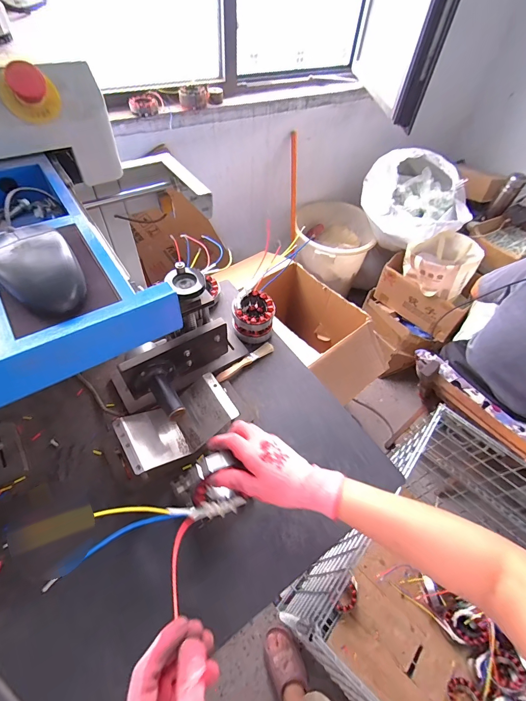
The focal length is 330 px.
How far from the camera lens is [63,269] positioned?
0.871 feet

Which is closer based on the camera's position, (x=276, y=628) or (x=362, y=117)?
(x=276, y=628)

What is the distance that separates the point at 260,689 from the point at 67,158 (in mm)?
1464

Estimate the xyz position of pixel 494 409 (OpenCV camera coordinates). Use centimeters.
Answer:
(62.9, 16.0, 90.2)

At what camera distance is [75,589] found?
445 mm

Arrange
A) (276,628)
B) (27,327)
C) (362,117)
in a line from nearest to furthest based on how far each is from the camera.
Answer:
(27,327), (276,628), (362,117)

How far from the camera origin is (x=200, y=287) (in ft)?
1.682

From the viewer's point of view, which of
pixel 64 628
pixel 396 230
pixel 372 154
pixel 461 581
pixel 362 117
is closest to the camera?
pixel 461 581

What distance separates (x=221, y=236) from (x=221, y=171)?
27.2 centimetres

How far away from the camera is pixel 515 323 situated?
2.810ft

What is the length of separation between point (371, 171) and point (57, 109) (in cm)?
134.4

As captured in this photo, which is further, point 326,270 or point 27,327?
point 326,270

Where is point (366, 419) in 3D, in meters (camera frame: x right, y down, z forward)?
(0.463, 0.310, 1.485)

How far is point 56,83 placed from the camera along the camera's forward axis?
0.388m

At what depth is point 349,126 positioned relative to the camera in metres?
1.509

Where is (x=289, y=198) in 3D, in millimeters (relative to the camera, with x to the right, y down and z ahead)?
(117, -677, 1479)

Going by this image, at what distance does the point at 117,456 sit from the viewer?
1.789 ft

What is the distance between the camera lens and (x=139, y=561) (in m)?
0.472

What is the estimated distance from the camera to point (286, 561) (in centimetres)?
49.0

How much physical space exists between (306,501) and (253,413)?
0.255 meters

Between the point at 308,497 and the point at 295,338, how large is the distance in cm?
84.2

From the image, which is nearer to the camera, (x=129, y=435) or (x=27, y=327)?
(x=27, y=327)

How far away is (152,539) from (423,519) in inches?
14.57
